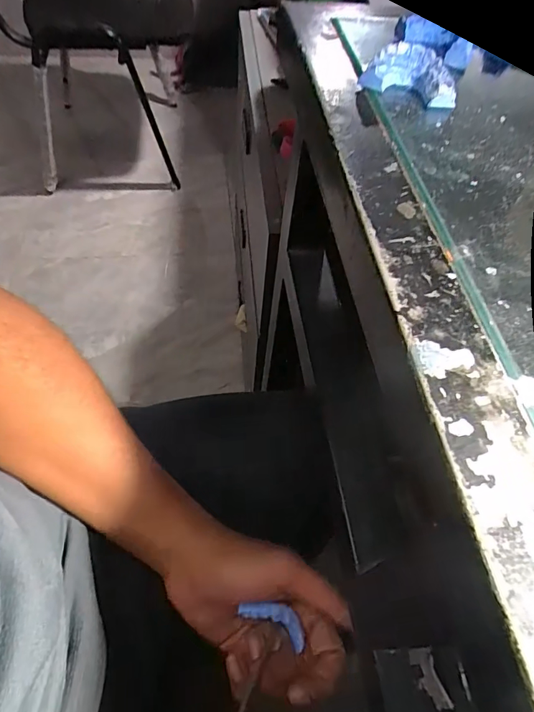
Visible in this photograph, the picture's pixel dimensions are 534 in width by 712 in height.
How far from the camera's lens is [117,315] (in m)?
1.176

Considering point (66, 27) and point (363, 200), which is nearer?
point (363, 200)

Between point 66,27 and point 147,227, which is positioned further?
point 147,227

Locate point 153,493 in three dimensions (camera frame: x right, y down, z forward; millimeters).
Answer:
(-76, 92, 296)

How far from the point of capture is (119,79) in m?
1.673

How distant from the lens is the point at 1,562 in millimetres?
213

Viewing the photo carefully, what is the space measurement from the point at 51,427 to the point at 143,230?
1134mm

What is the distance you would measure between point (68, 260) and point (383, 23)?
47.65 inches

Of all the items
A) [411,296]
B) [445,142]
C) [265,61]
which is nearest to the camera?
[411,296]

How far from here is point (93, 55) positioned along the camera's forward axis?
1586 mm

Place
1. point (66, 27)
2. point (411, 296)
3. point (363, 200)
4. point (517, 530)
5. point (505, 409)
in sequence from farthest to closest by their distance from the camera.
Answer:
point (66, 27) > point (363, 200) > point (411, 296) > point (505, 409) > point (517, 530)

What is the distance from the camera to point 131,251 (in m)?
1.258

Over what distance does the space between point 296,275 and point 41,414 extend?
8.79 inches

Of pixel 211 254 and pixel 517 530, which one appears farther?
pixel 211 254

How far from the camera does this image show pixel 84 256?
1.297m

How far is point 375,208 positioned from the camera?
200 millimetres

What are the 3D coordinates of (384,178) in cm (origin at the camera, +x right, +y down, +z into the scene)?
(5.7, -8.5, 21.4)

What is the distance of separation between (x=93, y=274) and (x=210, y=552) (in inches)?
45.21

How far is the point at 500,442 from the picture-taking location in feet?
0.465

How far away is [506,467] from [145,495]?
22.6 cm

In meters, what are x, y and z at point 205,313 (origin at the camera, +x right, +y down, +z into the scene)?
(-0.164, -0.114, 1.187)

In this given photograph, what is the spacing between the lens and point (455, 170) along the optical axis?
219mm

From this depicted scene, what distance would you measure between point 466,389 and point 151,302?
3.734 ft
